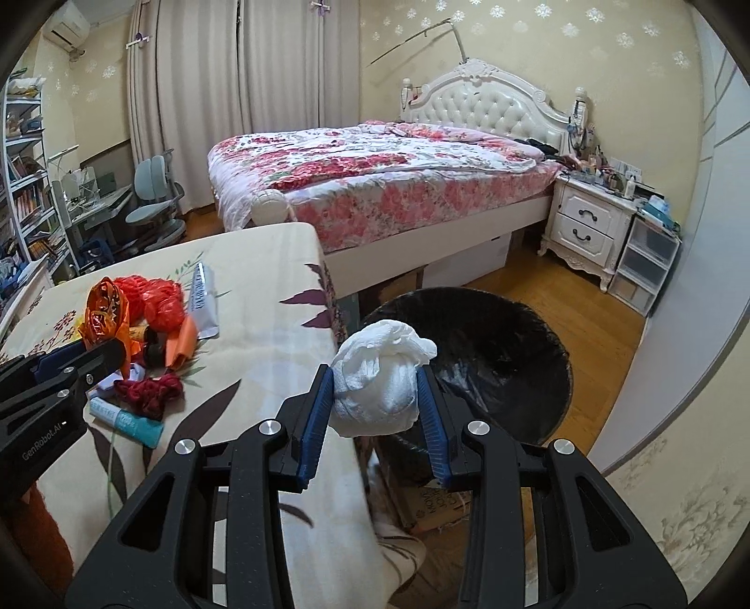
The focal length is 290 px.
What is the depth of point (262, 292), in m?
0.308
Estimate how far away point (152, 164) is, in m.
1.691
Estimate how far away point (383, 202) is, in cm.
83.3
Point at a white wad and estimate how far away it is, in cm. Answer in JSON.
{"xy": [379, 379], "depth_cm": 11.0}
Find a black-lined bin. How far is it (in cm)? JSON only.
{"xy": [515, 356], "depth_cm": 40.1}
